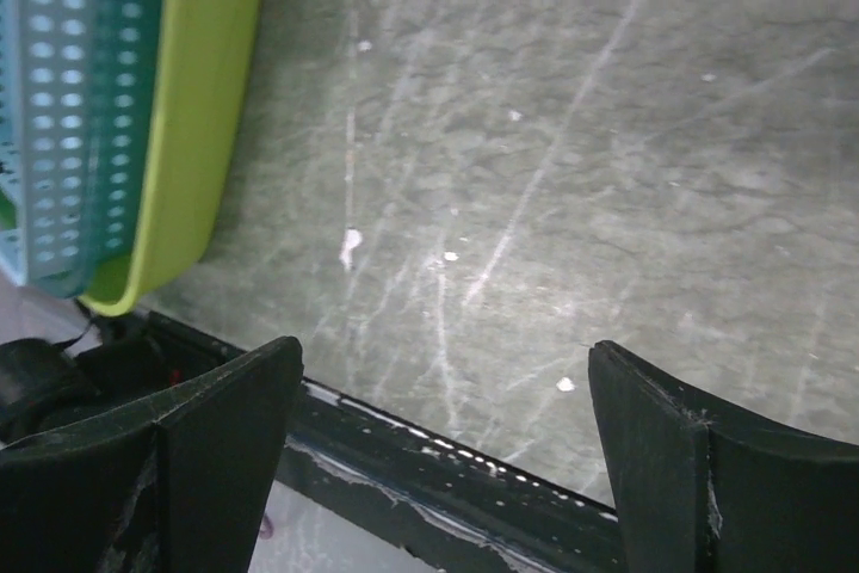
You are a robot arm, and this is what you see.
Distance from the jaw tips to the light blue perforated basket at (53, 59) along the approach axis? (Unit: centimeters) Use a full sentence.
The axial distance from the jaws to the light blue perforated basket at (53, 59) is 20.0 centimeters.

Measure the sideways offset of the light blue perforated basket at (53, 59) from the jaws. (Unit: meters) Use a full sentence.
With respect to the gripper tips, the lateral displacement of the light blue perforated basket at (53, 59) is 0.227 meters to the left.

